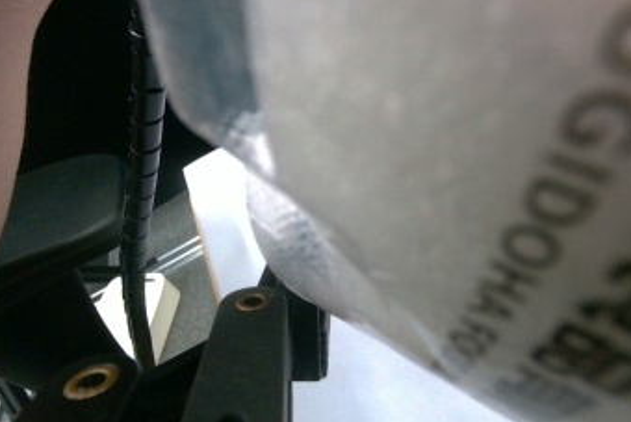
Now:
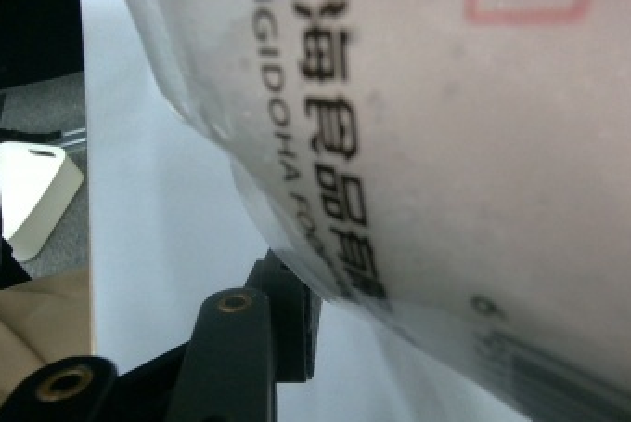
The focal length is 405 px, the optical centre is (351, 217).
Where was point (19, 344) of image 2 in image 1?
out of view
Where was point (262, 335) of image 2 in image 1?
on the gripper
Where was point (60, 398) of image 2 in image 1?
on the gripper
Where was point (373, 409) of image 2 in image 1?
out of view
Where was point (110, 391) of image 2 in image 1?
on the gripper
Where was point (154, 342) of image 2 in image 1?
out of view
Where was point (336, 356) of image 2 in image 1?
out of view
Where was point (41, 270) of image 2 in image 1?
hidden
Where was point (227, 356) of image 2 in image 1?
on the gripper
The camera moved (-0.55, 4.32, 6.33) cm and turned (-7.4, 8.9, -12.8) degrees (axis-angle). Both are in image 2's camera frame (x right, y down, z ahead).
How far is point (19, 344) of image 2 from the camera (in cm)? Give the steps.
In image 1: out of view, so can't triangulate
Depth ~ 17.3 cm
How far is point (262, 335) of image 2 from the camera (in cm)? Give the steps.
In image 1: it moves with the camera, so can't triangulate
Depth ~ 6.9 cm
